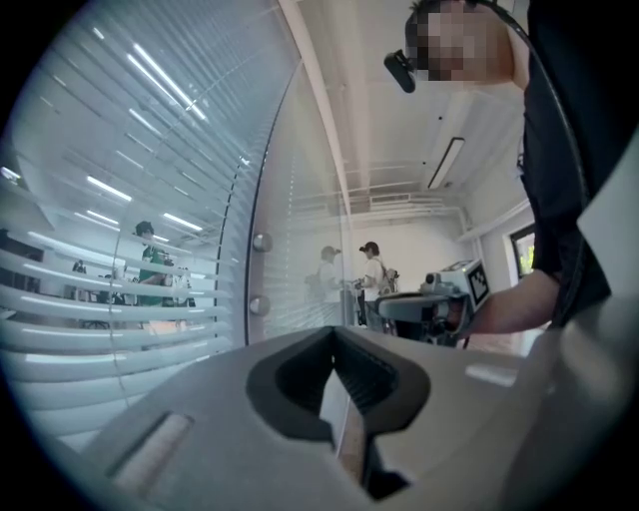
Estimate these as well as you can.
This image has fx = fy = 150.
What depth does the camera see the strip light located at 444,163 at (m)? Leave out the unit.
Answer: 1.704
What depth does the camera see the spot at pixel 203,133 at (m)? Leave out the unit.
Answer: 0.138
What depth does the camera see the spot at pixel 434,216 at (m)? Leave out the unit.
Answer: 3.240
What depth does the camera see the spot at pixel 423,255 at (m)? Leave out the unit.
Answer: 3.119
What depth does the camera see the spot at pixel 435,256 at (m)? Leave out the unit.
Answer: 3.041
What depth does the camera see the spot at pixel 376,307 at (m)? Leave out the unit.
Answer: 0.178
